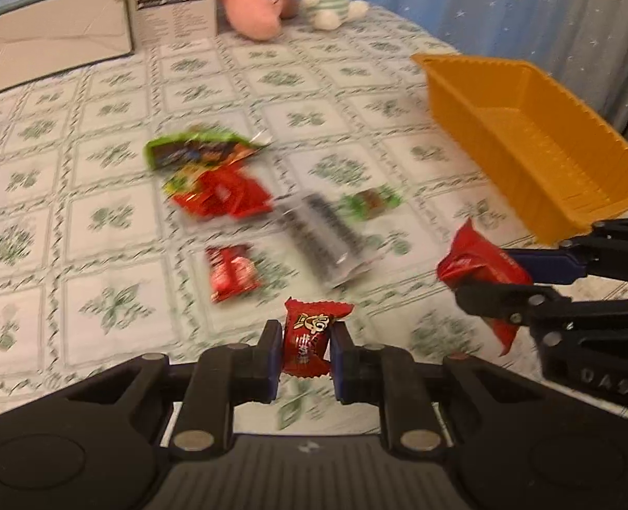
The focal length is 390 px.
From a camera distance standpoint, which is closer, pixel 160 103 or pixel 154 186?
pixel 154 186

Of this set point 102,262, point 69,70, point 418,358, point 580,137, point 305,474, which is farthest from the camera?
point 69,70

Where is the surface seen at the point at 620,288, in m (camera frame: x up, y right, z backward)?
(-0.036, 0.291, -0.283)

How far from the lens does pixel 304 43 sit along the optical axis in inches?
20.45

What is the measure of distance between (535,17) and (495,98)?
0.722m

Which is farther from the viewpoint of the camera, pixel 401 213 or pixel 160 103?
pixel 160 103

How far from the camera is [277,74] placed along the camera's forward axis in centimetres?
44.2

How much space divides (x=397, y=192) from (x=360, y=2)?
0.437 meters

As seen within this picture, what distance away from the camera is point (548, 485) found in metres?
0.045

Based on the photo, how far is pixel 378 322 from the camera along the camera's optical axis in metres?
0.251

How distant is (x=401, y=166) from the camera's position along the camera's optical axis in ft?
1.165

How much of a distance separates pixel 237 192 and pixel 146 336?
0.124 m

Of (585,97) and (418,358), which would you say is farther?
(585,97)

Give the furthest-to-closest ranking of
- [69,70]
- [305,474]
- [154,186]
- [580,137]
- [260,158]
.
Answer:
[69,70] > [580,137] > [260,158] > [154,186] > [305,474]

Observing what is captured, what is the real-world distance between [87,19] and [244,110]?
30.2 centimetres

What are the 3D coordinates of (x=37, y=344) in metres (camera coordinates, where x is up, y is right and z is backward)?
(-0.064, -0.188, -0.211)

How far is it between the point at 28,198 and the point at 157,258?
0.165 m

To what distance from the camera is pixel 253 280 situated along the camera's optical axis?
0.826ft

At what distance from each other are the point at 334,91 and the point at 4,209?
381 millimetres

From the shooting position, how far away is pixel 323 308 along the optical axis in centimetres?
15.7

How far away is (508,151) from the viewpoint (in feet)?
0.947

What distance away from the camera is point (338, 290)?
266mm

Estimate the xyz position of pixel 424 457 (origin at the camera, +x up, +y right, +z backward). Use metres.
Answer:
(-0.035, 0.019, -0.058)
